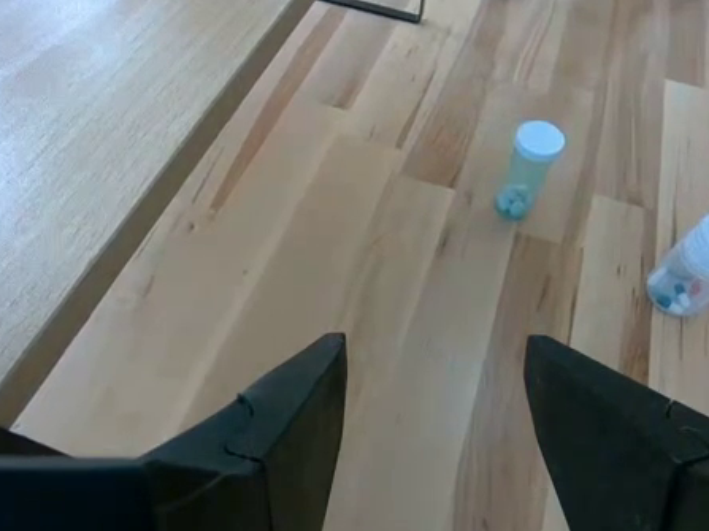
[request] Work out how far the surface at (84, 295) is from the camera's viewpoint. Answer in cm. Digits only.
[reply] 13.3
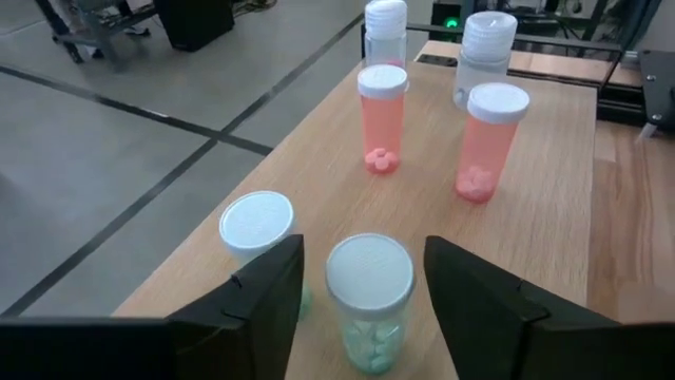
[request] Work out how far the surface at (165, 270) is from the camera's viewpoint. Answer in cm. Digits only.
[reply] 18.1
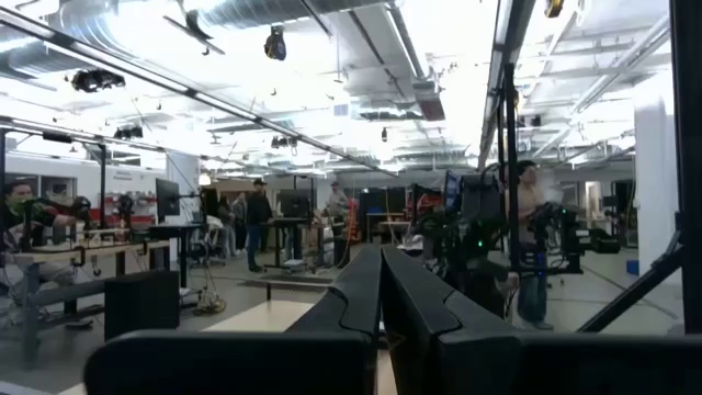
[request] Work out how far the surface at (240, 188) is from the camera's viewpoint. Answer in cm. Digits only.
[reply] 500.8
